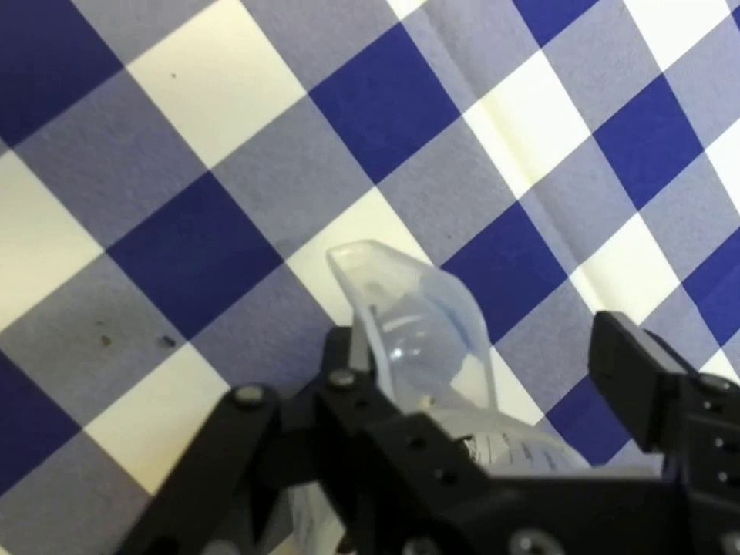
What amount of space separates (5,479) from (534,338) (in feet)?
0.648

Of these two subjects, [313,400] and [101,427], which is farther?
[101,427]

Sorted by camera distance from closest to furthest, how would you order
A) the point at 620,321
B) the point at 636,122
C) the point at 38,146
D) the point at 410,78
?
1. the point at 620,321
2. the point at 38,146
3. the point at 410,78
4. the point at 636,122

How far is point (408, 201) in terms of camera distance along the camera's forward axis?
0.704 feet

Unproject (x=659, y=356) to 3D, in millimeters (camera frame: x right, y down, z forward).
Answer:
(70, 19, 135)

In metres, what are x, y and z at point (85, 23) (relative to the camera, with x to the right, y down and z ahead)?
(-0.091, -0.081, 0.181)

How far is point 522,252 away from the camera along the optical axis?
22.9 centimetres

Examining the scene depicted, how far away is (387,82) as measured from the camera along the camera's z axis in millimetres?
209

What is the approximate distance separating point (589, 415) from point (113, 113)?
0.220m

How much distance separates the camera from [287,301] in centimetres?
20.6

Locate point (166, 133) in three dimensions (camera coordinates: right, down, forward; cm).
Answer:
(-6.8, -4.8, 19.1)

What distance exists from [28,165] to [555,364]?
20.8 cm

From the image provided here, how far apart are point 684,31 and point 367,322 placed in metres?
0.198

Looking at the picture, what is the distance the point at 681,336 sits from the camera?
0.835 ft

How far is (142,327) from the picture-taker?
194 millimetres

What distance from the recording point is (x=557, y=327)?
0.777 ft

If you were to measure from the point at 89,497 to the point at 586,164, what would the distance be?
0.225 meters

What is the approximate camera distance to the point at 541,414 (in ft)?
0.781

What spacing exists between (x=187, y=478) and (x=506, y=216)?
0.168 m

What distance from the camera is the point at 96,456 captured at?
193mm

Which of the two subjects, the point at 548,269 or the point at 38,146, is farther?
the point at 548,269

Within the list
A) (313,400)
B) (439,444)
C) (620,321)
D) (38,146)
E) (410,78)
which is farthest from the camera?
(410,78)

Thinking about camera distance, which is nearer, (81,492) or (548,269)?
(81,492)
